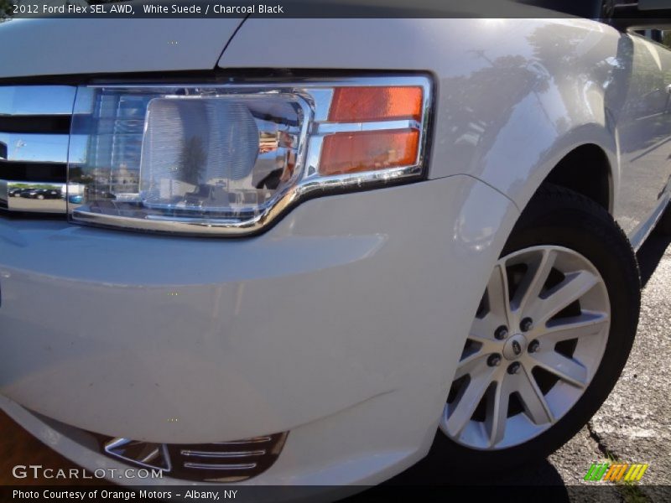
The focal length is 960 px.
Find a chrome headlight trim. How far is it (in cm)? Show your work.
Location: (307, 153)
Edges: (70, 216), (430, 111)
Span in the image = sqrt((430 - 70)^2 + (216 - 111)^2) = 375 px
Physical span: about 46.1 cm
Depth = focal length * physical span / span in the image = 960 * 46.1 / 375 = 118.0 cm
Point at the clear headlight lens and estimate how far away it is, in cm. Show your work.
Location: (236, 150)
Edges: (70, 170), (427, 122)
Span in the image = sqrt((427 - 70)^2 + (170 - 122)^2) = 360 px
Physical span: about 44.6 cm
Depth = focal length * physical span / span in the image = 960 * 44.6 / 360 = 118.9 cm
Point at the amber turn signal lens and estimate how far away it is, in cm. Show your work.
Location: (368, 151)
Edges: (321, 158), (418, 144)
Span in the image = sqrt((418 - 321)^2 + (158 - 144)^2) = 98 px
Physical span: about 12.1 cm
Depth = focal length * physical span / span in the image = 960 * 12.1 / 98 = 118.5 cm
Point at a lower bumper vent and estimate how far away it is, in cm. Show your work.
Location: (200, 458)
Edges: (101, 451), (276, 459)
Span in the image = sqrt((276 - 101)^2 + (459 - 451)^2) = 175 px
Physical span: about 23.1 cm
Depth = focal length * physical span / span in the image = 960 * 23.1 / 175 = 126.7 cm
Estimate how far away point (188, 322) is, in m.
1.15
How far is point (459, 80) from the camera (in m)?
1.21
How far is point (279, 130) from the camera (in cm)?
118.0
